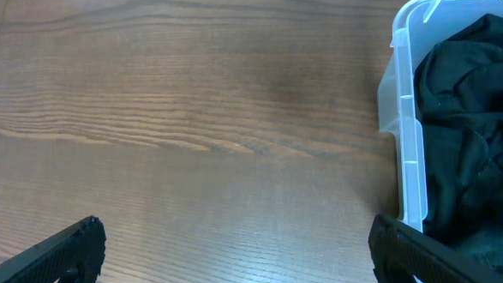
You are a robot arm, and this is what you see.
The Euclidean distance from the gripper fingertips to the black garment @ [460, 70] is 279 mm.
